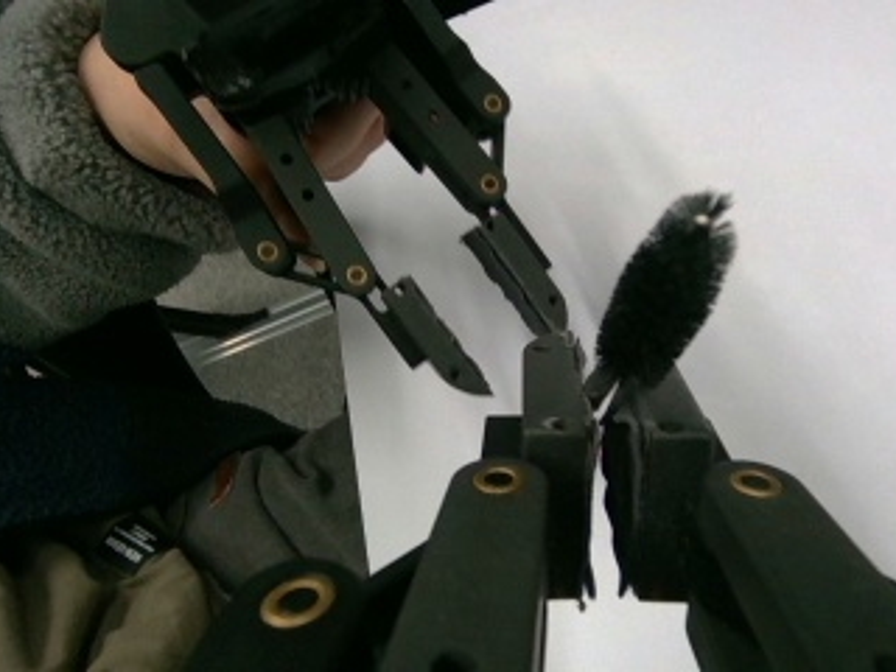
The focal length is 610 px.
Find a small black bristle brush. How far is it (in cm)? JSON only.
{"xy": [670, 278], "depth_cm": 8.1}
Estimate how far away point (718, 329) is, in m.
0.233
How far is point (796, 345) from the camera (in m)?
0.219
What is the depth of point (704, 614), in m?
0.071
